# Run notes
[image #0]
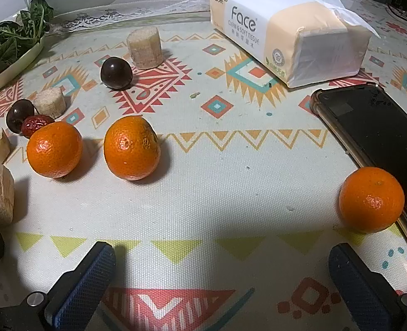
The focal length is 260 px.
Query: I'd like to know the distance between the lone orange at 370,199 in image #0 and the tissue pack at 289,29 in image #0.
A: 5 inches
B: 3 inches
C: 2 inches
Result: A
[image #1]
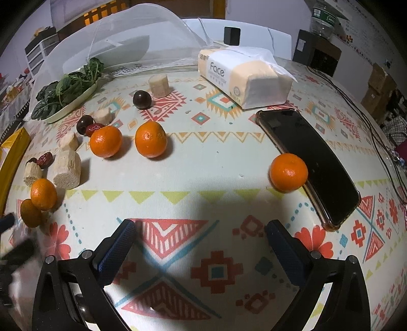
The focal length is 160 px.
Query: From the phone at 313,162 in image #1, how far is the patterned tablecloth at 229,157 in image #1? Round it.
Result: 4 inches
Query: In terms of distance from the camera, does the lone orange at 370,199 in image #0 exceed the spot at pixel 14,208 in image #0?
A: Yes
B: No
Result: B
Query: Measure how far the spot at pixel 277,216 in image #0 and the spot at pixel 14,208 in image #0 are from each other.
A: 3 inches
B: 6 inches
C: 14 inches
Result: B
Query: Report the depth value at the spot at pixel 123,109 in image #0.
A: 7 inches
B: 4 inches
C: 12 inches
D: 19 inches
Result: A
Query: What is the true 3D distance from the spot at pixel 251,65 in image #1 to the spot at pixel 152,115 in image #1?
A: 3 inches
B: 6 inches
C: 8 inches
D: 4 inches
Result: B
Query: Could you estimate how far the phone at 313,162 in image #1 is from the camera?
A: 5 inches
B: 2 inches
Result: A
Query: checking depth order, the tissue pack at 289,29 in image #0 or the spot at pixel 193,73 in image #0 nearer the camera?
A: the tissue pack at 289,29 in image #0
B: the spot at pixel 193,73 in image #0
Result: A
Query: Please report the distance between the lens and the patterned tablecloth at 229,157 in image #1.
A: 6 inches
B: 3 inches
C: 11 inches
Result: A
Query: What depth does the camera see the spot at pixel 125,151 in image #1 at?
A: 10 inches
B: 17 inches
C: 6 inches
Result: C
